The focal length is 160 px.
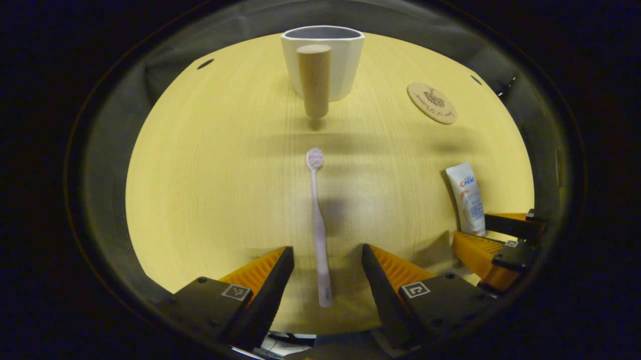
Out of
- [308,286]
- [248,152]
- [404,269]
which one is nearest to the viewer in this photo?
[404,269]

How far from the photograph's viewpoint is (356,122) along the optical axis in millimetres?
171

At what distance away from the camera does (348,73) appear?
0.130 m

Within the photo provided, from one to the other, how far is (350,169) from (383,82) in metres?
0.177

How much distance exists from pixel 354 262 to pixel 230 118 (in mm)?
246

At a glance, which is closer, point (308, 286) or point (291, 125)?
point (308, 286)

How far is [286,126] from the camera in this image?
0.167m

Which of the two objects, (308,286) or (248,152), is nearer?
(308,286)

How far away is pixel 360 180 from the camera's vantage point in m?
0.158

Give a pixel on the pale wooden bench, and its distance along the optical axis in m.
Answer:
(210, 190), 0.153 m

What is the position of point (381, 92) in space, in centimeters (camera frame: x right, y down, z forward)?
(8.5, -15.1, 18.2)

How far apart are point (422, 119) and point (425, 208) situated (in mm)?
140

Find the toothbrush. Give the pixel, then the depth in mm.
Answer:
[319,225], 144 mm

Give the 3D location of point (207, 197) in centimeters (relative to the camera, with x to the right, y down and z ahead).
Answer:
(-13.4, 1.6, 15.1)

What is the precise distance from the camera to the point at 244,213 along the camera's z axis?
0.149m

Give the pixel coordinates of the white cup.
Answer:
[345, 60]

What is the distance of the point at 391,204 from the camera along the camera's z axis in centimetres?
15.4

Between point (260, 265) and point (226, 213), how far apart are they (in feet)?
0.260

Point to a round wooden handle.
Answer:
(314,85)

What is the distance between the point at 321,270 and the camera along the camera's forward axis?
5.29 inches

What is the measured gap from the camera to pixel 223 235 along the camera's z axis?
14.4cm
